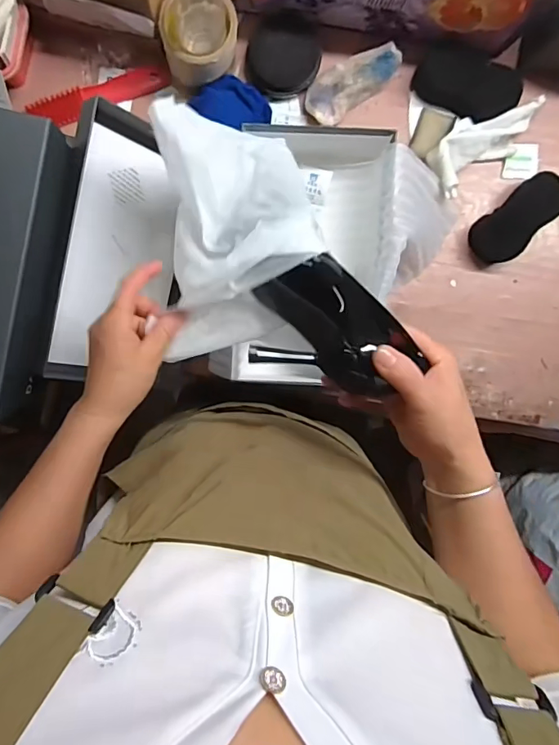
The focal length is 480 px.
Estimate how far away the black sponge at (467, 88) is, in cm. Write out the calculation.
Edges: (418, 63), (517, 105)
Physical span ≈ 13.4 cm
Apparent span = √((517 - 418)² + (105 - 63)²) = 108 px
Distance = focal length × physical span / apparent span = 480 × 13.4 / 108 = 59.6 cm
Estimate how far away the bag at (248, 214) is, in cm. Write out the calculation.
Edges: (169, 98), (187, 358)
Physical span ≈ 23.0 cm
Apparent span = √((187 - 169)² + (358 - 98)²) = 261 px
Distance = focal length × physical span / apparent span = 480 × 23.0 / 261 = 42.3 cm
